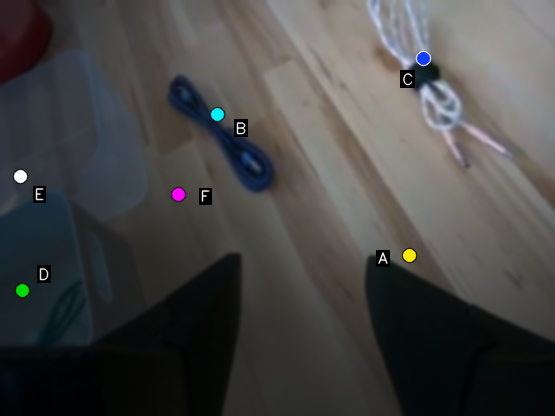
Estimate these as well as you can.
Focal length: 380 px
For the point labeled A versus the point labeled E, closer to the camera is the point labeled A.
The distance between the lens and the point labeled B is 0.377 m.
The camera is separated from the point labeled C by 0.326 m.
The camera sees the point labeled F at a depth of 0.352 m.
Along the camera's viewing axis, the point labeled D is 0.351 m out.
